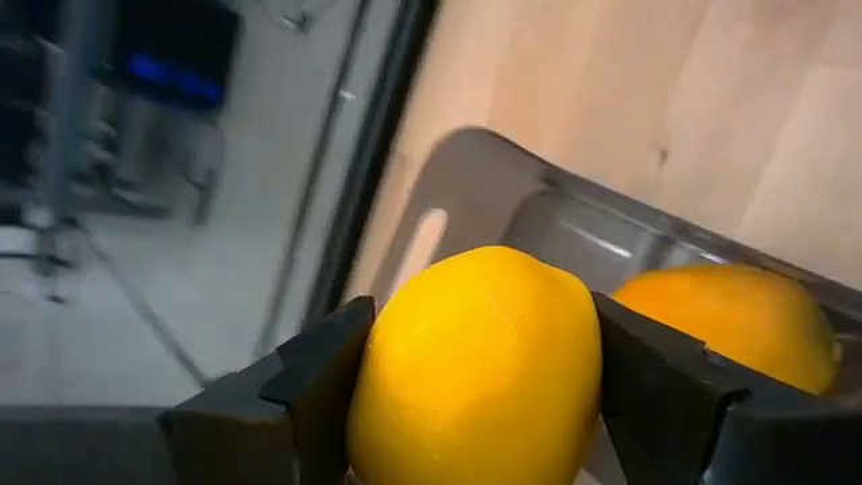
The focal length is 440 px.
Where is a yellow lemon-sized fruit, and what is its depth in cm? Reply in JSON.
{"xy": [470, 364], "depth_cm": 7.7}
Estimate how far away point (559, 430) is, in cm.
7.9
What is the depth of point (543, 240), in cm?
23.5
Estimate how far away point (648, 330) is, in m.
0.08
